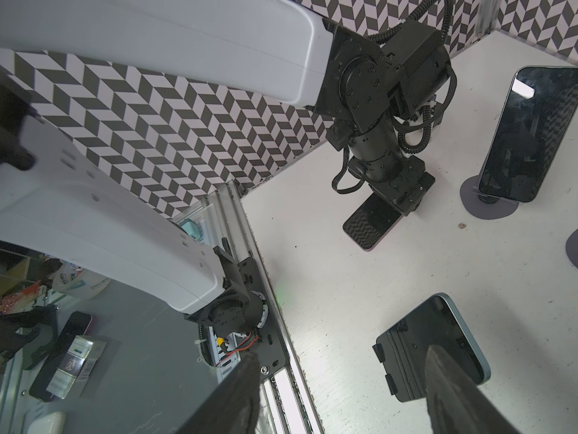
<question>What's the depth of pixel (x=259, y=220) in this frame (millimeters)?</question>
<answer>535</answer>
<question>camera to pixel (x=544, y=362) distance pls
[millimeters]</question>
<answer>229</answer>
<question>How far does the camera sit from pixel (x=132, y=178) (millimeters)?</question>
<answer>562</answer>
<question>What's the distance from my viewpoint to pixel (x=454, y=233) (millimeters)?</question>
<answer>345</answer>
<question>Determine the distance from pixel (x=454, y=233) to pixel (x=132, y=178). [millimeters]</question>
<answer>622</answer>
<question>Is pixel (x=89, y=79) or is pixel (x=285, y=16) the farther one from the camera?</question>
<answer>pixel (x=89, y=79)</answer>
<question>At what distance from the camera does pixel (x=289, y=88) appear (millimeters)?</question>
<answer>201</answer>
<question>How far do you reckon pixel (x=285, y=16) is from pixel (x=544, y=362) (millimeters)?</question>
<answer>429</answer>
